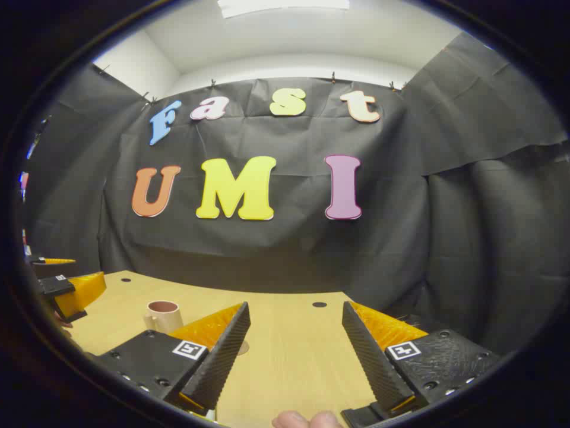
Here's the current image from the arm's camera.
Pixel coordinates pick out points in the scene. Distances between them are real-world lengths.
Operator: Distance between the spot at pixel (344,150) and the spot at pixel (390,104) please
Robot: Roughly 52.6 cm.
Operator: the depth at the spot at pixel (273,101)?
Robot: Roughly 87.9 cm.
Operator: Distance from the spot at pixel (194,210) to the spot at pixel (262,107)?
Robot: Roughly 68.8 cm.
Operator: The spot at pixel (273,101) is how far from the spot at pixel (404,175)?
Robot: Roughly 80.2 cm.
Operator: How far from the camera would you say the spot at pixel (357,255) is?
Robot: Roughly 71.1 cm.
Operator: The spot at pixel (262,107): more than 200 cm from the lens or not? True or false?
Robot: False.
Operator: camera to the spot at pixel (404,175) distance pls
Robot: Roughly 72.4 cm.
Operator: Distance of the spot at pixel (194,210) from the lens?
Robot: Roughly 78.1 cm.
